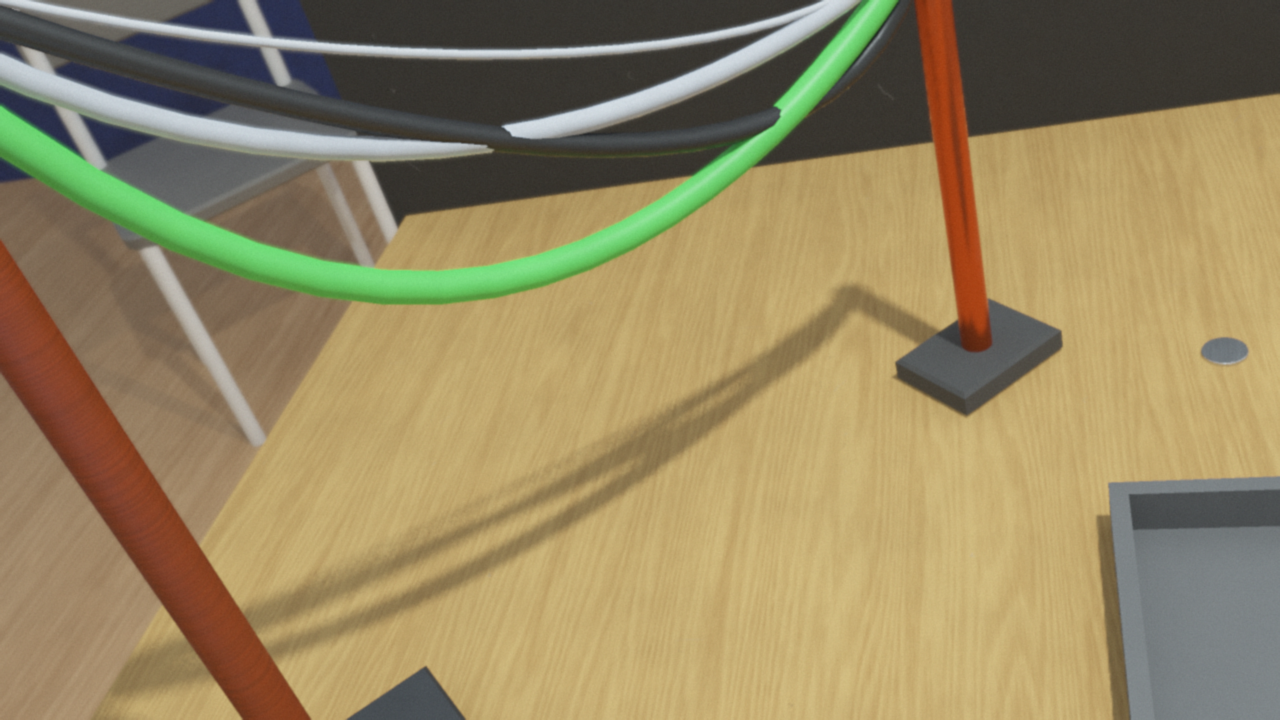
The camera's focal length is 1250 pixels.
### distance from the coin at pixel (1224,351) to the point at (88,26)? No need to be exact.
Looks like 2135 millimeters.

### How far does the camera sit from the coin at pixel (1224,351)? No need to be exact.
Looks like 625 millimeters.

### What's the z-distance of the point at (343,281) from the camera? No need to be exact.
Close to 441 millimeters.

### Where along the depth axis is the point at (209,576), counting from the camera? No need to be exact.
Its depth is about 455 millimeters.

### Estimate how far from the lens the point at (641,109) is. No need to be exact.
Looks like 485 millimeters.

